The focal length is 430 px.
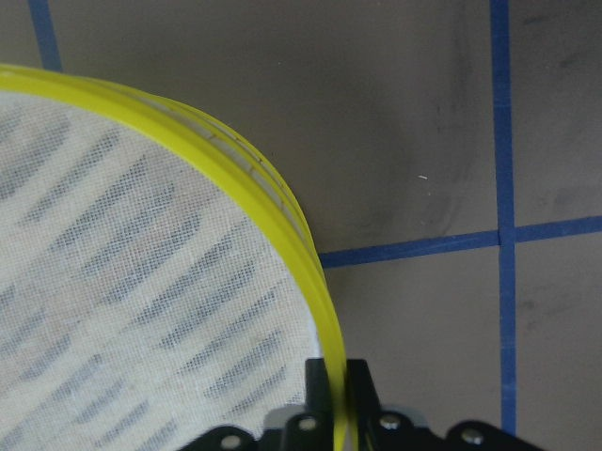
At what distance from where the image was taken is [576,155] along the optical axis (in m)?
0.250

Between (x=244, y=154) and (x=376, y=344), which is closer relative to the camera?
(x=244, y=154)

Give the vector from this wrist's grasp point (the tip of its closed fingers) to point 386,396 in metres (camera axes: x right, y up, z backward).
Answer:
(0.041, -0.053, -0.124)

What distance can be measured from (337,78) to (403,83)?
0.037 meters

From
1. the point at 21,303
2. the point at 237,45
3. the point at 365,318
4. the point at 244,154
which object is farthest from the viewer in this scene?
the point at 365,318

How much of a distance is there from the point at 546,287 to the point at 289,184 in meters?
0.171

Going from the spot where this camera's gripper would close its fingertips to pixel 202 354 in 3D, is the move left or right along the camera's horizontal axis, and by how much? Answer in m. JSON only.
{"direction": "left", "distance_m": 0.053}

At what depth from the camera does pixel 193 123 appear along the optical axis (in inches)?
5.36

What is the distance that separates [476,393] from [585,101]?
7.49 inches

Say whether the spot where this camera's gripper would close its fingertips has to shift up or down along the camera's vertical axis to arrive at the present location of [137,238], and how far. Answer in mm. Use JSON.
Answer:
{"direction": "up", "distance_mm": 54}

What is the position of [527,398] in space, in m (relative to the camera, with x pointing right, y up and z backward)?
(0.146, -0.117, -0.287)

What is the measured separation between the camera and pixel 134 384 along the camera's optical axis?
18.0 cm

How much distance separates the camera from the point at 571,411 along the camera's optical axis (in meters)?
0.290

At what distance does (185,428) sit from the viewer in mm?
184

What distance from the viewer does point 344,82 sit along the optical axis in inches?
9.34

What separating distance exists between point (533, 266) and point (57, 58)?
0.972ft

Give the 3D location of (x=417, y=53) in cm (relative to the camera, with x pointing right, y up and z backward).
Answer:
(6.0, 9.2, -23.5)

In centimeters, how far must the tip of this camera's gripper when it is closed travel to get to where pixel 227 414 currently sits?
5.4

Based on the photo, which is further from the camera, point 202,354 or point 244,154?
point 202,354

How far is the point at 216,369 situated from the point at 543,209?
0.205 meters

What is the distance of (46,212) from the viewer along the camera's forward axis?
0.159 meters

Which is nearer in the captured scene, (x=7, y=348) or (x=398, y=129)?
(x=7, y=348)

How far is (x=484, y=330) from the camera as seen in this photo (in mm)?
274

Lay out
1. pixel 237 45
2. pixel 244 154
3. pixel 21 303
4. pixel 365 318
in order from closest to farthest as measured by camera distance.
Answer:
1. pixel 244 154
2. pixel 21 303
3. pixel 237 45
4. pixel 365 318

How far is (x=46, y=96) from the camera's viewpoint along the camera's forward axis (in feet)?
0.398

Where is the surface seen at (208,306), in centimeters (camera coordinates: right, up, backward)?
(-3.9, -3.3, -17.2)

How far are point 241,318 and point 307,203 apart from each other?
3.82 inches
